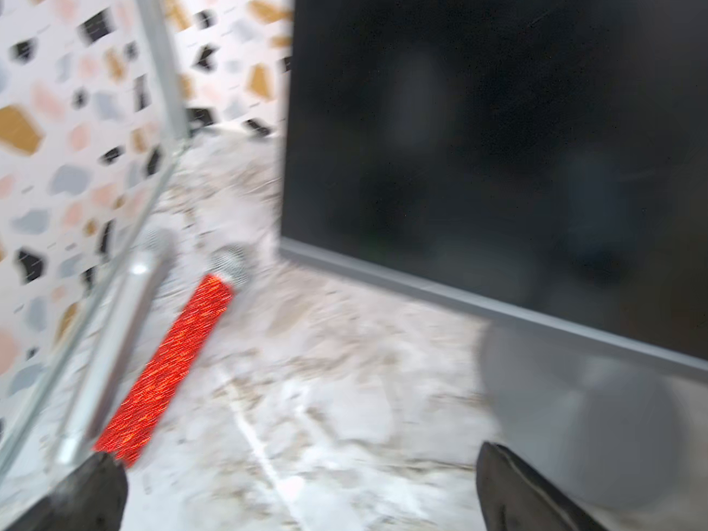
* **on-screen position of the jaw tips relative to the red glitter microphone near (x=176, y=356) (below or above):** below
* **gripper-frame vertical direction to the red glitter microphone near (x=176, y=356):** down
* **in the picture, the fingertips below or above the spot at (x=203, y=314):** below
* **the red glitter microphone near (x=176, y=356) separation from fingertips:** 28.8 cm
